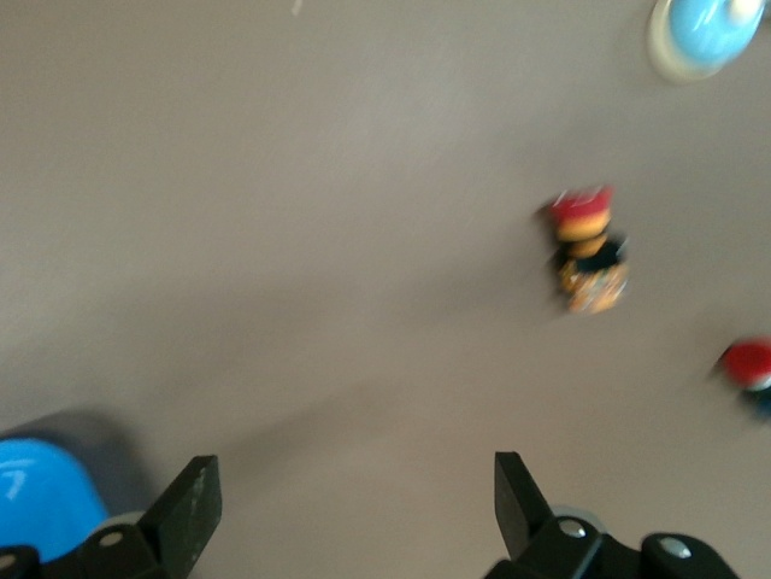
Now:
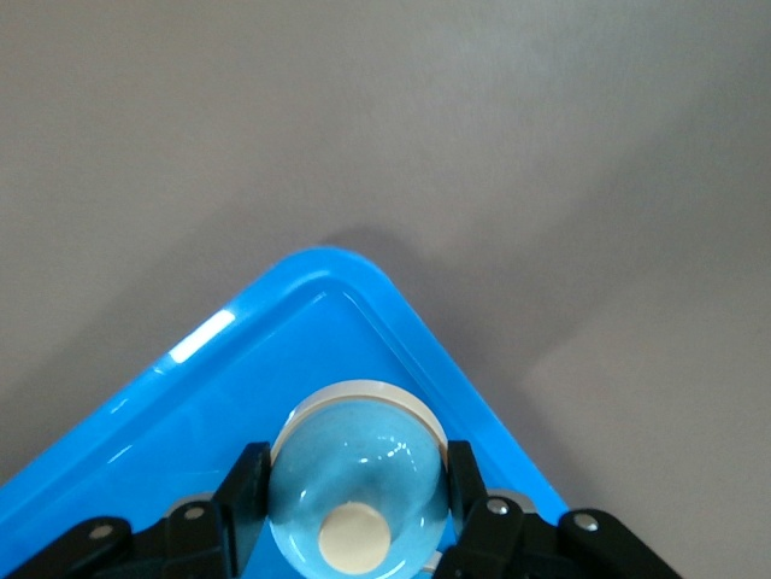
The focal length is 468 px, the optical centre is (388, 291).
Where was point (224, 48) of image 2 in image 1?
[7, 240]
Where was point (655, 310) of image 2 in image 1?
[303, 523]
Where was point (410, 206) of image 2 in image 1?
[134, 407]
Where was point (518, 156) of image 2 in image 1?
[231, 393]
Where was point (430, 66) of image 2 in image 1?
[182, 311]
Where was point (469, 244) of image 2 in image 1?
[175, 446]
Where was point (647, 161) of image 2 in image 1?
[324, 421]
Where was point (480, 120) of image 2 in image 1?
[209, 360]
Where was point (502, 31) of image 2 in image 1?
[245, 304]
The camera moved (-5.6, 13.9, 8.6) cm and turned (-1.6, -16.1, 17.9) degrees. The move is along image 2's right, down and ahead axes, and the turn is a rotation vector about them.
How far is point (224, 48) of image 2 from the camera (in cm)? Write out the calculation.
In image 1: (7, 240)
Lens distortion: small
Corrected for the turn = (7, 240) rotated by (1.6, 16.1, -17.9) degrees = (188, 318)
Disparity in y = 318 − 48 = 270 px
Pixels from centre = 318 − 291 = 27 px
Depth = (focal length × move down − pixels from centre × move ahead) / disparity = (468 × 13.9 − 27 × 8.6) / 270 = (6505.2 − 232.2) / 270 = 6273 / 270 = 23.2 cm
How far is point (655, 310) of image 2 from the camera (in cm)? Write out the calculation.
In image 1: (303, 523)
Lens distortion: small
Corrected for the turn = (303, 523) rotated by (1.6, 16.1, -17.9) degrees = (507, 504)
Disparity in y = 504 − 310 = 194 px
Pixels from centre = 504 − 291 = 213 px
Depth = (focal length × move down − pixels from centre × move ahead) / disparity = (468 × 13.9 − 213 × 8.6) / 194 = (6505.2 − 1831.8) / 194 = 4673.4 / 194 = 24.1 cm
